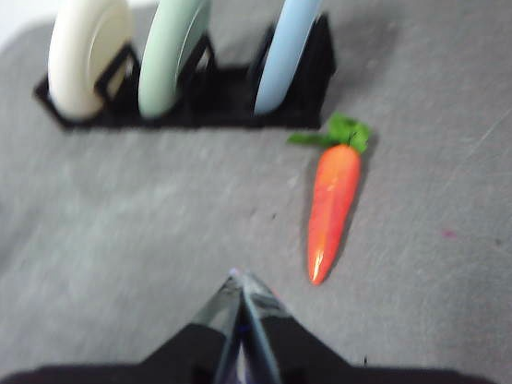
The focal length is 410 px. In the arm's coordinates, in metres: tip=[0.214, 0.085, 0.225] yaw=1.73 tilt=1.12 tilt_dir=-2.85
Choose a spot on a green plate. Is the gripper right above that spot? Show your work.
Green plate: at (172, 47)
Going straight down, the gripper lands: below the image
Error right in the image ≈ -0.096 m
Error up in the image ≈ 0.342 m
Image right, in the arm's axes = (cos(yaw), sin(yaw)) = (cos(1.73), sin(1.73)) = (-0.159, 0.987)
Image up, in the arm's axes = (-sin(yaw), cos(yaw)) = (-0.987, -0.159)
Move = error right × image right + error up × image up = -0.096 × (-0.159, 0.987) + 0.342 × (-0.987, -0.159) = (-0.322, -0.149) m
New position = tip + move = (0.214, 0.085) + (-0.322, -0.149) = (-0.108, -0.064) m
Distance to move = √((-0.322)² + (-0.149)²) = 0.355 m
Lined up (within 0.02 m)? 0.355 ≥ 0.02, so no
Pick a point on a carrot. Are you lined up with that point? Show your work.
Carrot: at (333, 206)
Going straight down, the gripper lands: below the image
Error right in the image ≈ 0.039 m
Error up in the image ≈ 0.182 m
Image right, in the arm's axes = (cos(yaw), sin(yaw)) = (cos(1.73), sin(1.73)) = (-0.159, 0.987)
Image up, in the arm's axes = (-sin(yaw), cos(yaw)) = (-0.987, -0.159)
Move = error right × image right + error up × image up = 0.039 × (-0.159, 0.987) + 0.182 × (-0.987, -0.159) = (-0.186, 0.010) m
New position = tip + move = (0.214, 0.085) + (-0.186, 0.010) = (0.028, 0.095) m
Distance to move = √((-0.186)² + 0.010²) = 0.186 m
Lined up (within 0.02 m)? 0.186 ≥ 0.02, so no
